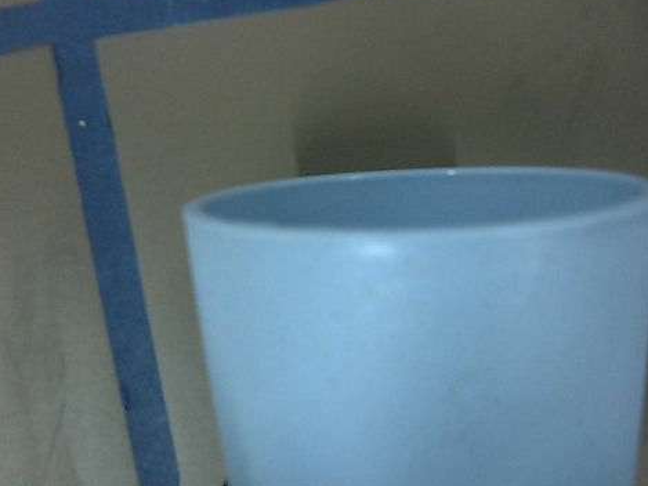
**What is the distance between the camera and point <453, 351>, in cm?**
I'd say 8.9 cm.

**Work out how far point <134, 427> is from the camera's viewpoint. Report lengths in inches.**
6.4 in, roughly.

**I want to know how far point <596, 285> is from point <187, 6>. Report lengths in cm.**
About 11.1 cm, straight-line.

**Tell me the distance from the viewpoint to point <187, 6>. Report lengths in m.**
The camera is 0.153 m from point <187, 6>.

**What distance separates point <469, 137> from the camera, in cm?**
I'd estimate 15.5 cm.

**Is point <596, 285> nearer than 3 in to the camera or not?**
No

